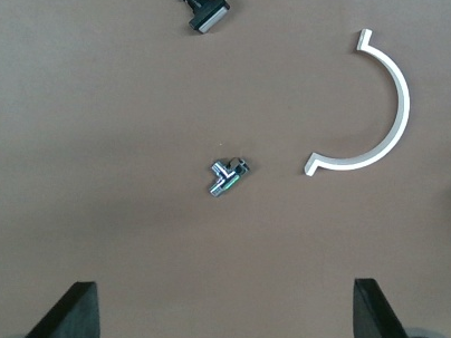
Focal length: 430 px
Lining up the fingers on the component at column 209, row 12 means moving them 4.4 cm to the left and 16.4 cm up.
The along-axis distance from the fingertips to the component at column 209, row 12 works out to 35.5 cm.
